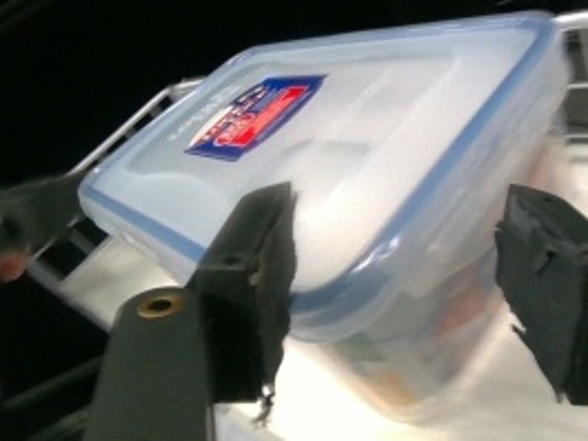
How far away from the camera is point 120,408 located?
0.181 feet

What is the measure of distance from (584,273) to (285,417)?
373mm

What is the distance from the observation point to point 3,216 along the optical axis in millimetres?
224

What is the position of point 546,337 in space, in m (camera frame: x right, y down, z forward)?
(0.045, 0.021, 0.082)

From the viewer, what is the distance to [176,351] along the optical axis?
2.49 inches

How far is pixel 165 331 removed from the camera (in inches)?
2.65

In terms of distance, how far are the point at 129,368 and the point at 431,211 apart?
0.465 ft

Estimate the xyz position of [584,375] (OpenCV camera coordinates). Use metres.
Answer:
(0.047, 0.025, 0.074)

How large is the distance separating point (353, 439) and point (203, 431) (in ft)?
1.12

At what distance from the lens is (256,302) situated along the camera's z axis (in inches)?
3.11

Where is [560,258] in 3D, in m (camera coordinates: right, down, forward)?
(0.045, 0.006, 0.077)

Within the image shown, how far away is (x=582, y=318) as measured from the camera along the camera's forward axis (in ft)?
0.23

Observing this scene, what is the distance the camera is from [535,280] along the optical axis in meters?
0.09

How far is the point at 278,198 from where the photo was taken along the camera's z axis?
0.10m

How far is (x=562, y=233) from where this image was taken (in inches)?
3.08
